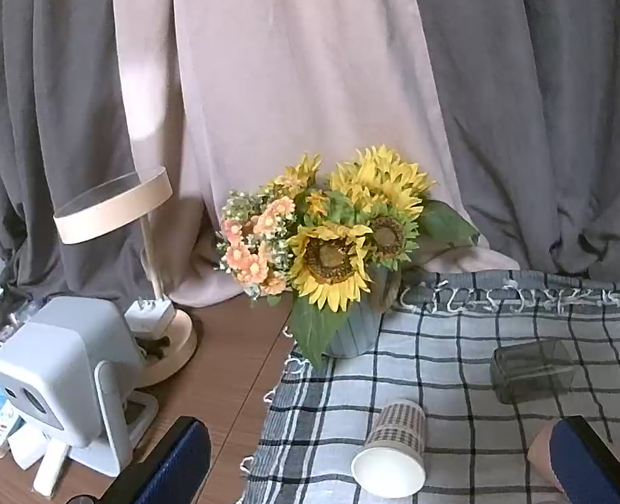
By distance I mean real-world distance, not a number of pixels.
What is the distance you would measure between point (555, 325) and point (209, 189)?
643 mm

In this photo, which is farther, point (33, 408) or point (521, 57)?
point (521, 57)

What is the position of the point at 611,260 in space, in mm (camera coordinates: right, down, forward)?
(473, 1, 534)

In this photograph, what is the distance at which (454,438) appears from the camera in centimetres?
42.2

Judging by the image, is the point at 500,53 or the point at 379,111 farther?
the point at 379,111

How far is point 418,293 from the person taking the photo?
65.6cm

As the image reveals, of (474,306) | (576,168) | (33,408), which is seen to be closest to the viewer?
(33,408)

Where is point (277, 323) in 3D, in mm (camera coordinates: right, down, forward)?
(-56, 121, 698)

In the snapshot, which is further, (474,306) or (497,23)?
(474,306)

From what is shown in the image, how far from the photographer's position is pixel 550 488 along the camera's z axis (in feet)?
1.084

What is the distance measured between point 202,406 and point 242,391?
63 millimetres

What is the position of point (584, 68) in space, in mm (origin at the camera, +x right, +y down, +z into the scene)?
(357, -267, 438)

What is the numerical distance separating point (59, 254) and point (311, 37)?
76.8 cm

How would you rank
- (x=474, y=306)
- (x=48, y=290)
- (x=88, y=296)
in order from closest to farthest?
(x=474, y=306), (x=88, y=296), (x=48, y=290)

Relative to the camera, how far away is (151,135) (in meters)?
0.656

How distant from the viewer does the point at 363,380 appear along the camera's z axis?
0.536m

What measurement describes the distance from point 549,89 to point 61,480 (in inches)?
33.83

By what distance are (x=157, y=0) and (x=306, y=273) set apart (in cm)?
50.6

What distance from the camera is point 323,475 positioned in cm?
40.9

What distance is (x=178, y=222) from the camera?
77.3 centimetres

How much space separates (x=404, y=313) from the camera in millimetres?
659

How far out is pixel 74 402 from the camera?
38.5 centimetres

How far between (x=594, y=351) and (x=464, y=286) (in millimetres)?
239
